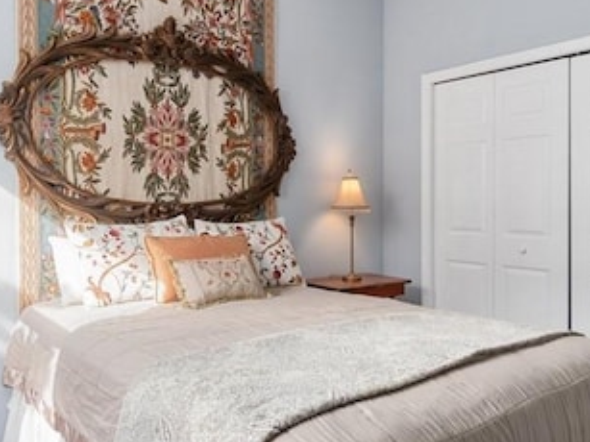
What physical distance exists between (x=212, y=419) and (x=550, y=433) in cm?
84

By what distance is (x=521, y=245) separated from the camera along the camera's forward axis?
3361 millimetres

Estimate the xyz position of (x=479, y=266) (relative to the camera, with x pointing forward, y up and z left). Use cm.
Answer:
(359, -28, -118)

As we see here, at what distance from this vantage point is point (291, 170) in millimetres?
3558

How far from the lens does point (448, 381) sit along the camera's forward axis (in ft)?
4.61

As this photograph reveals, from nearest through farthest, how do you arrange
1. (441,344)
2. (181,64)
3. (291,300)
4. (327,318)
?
(441,344) < (327,318) < (291,300) < (181,64)

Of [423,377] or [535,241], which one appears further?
[535,241]

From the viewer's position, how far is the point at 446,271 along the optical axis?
3.77m

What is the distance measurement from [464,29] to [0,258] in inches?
119

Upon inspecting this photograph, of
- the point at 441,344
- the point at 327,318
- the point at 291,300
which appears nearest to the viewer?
the point at 441,344

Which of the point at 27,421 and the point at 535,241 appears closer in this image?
the point at 27,421

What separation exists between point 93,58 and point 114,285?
1.14 metres

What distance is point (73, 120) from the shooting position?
263 cm

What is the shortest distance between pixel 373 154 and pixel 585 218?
149 centimetres

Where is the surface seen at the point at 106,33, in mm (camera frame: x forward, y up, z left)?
(2688, 946, 949)

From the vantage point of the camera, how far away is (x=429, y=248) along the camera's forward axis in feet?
12.6

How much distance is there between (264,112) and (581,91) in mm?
1804

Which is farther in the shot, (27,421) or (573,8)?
(573,8)

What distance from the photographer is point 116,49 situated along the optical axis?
2722 millimetres

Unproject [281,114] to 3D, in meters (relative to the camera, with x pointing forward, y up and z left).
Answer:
(3.44, 0.68, 0.09)

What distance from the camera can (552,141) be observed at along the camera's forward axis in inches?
125

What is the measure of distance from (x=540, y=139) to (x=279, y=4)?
5.91 feet

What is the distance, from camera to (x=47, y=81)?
253 centimetres
